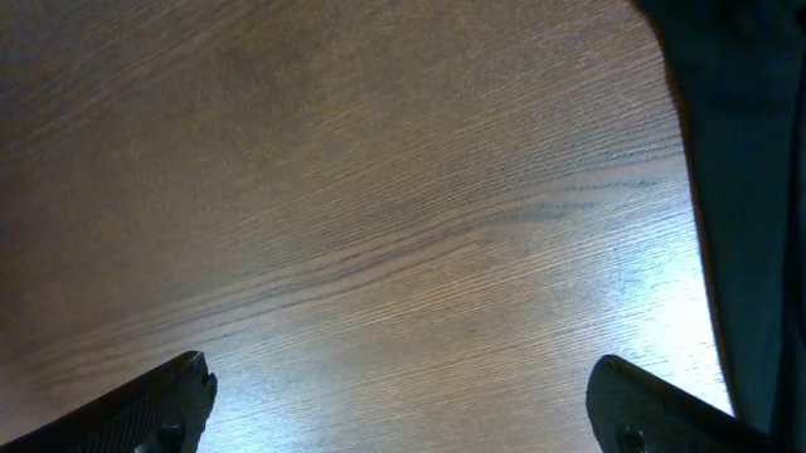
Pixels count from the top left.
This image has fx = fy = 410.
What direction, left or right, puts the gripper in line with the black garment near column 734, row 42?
Right, no doubt.
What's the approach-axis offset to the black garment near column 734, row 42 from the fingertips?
145mm ahead.
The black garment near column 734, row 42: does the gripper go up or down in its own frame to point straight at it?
It's up.
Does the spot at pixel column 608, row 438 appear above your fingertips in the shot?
No.
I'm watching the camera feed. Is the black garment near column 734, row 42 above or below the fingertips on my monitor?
In the 2D image, the black garment near column 734, row 42 is above the fingertips.
